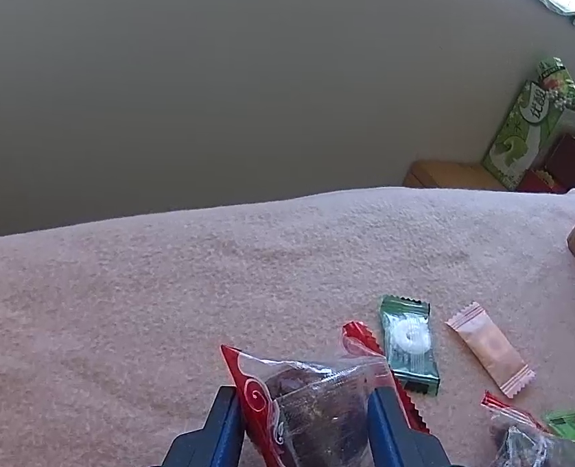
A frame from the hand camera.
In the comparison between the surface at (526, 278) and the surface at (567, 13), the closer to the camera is the surface at (526, 278).
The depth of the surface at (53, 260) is 0.167 meters.
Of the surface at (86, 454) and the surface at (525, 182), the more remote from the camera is the surface at (525, 182).
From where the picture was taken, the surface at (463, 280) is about 0.211 meters away.
